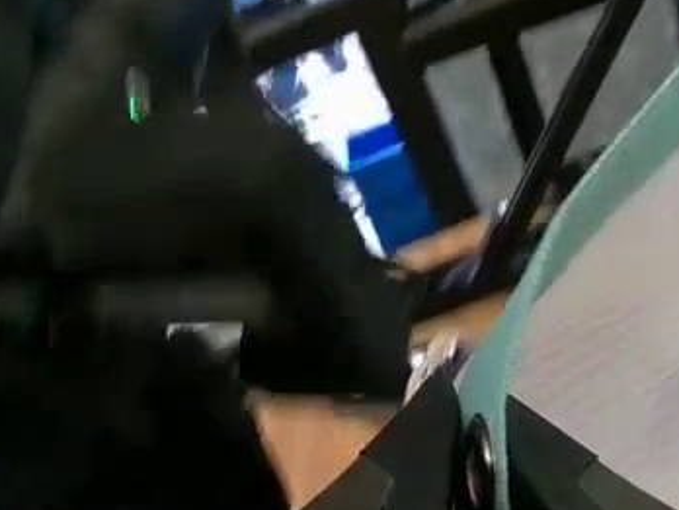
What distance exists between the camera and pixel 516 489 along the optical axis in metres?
0.07

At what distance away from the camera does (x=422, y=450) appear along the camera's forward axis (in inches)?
2.86

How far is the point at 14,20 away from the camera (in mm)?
119

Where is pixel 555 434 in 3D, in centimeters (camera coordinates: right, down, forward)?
(2.7, 2.3, 7.6)

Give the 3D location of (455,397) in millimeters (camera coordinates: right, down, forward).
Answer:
(17, 21, 90)

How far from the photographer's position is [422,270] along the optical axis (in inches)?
24.84

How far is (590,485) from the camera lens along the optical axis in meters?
0.06

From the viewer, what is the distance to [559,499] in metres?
0.06

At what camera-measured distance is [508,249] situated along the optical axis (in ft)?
1.86

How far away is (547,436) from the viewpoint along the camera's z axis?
2.97 inches

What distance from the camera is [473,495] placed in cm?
8.5

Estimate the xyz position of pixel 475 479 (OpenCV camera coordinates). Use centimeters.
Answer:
(1.9, 3.1, 8.4)
